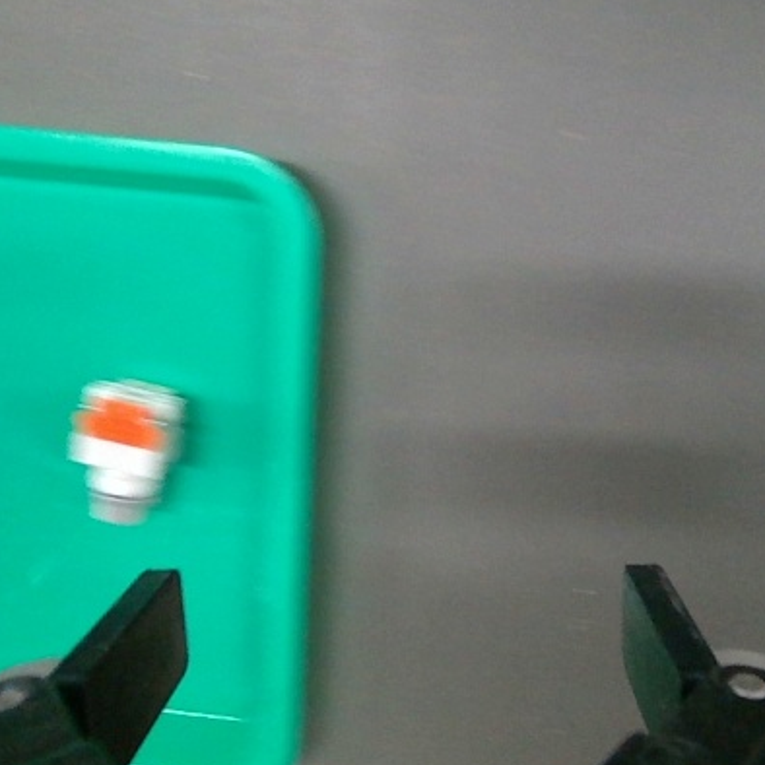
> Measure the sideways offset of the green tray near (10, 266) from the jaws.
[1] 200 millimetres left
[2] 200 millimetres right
[1]
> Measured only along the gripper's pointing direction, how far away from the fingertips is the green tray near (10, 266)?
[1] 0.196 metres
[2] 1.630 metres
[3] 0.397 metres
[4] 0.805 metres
[1]
